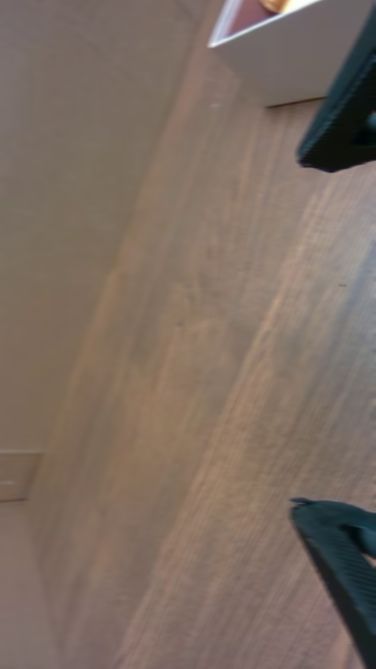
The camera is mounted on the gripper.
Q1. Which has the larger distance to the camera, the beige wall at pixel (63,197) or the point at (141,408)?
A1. the beige wall at pixel (63,197)

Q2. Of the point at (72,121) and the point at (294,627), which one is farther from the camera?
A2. the point at (72,121)

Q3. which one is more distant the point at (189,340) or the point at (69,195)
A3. the point at (69,195)

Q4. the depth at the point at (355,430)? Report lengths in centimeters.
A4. roughly 23.8 cm

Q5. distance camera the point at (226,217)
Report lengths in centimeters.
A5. roughly 40.0 cm

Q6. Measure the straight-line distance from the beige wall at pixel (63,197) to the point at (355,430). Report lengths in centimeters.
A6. roughly 51.6 cm

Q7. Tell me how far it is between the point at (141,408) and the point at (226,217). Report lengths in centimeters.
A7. roughly 26.0 cm

